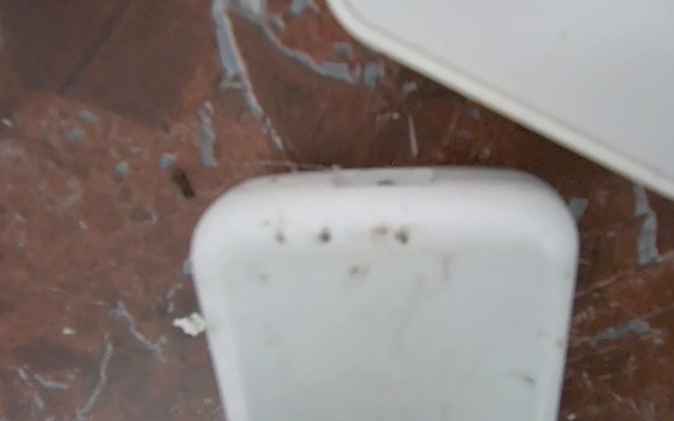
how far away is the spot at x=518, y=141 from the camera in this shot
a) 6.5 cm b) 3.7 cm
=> a
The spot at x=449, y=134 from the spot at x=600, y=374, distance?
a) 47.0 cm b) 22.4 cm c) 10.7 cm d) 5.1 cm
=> d
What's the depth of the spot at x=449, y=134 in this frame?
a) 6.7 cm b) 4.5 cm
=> a
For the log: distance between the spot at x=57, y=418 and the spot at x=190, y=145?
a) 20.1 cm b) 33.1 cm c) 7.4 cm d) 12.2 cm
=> c
